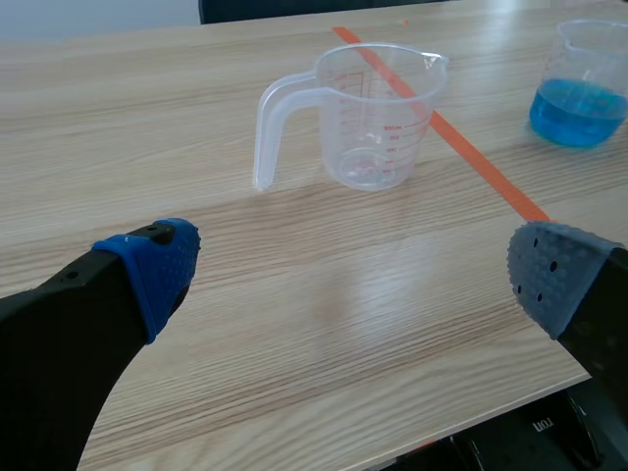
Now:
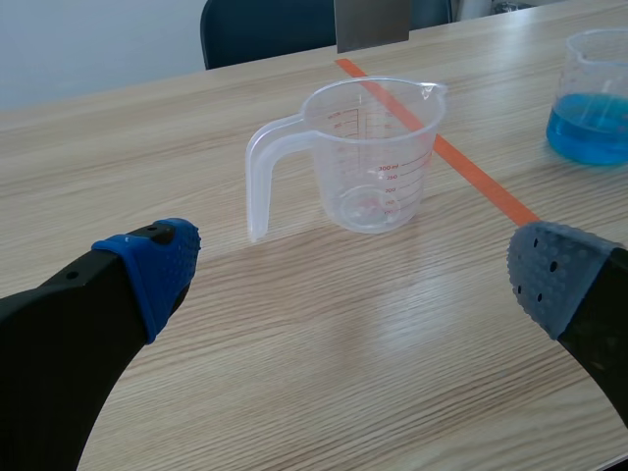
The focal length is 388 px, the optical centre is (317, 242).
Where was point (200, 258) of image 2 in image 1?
[206, 203]
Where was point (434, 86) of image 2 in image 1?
[437, 57]
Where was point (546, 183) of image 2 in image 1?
[525, 159]
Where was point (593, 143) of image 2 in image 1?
[569, 126]
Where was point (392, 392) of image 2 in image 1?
[385, 325]
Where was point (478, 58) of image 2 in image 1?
[471, 38]
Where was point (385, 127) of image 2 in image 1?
[387, 93]
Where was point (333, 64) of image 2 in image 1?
[330, 31]
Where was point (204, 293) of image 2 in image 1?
[212, 235]
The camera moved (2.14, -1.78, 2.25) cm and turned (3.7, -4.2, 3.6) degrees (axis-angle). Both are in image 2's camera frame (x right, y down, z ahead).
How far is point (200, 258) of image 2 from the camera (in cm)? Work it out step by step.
Match in image 1: (206, 203)
Lens distortion: small
With the camera's turn undone = (206, 203) rotated by (-3.7, 4.2, -3.6) degrees = (235, 235)
Parallax in x = 235 - 200 = 35 px
Pixels from centre = 235 - 317 = -82 px
Depth = (focal length · move right - pixels from centre · move ahead) / parallax = (388 · 2.14 - (-82) · 2.25) / 35 = (830.32 - (-184.5)) / 35 = 1014.82 / 35 = 29.0 cm
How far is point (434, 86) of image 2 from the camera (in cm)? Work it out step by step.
Match in image 1: (437, 57)
Lens distortion: small
With the camera's turn undone = (437, 57) rotated by (-3.7, 4.2, -3.6) degrees = (454, 75)
Parallax in x = 454 - 434 = 20 px
Pixels from centre = 454 - 317 = 137 px
Depth = (focal length · move right - pixels from centre · move ahead) / parallax = (388 · 2.14 - 137 · 2.25) / 20 = (830.32 - 308.25) / 20 = 522.07 / 20 = 26.1 cm
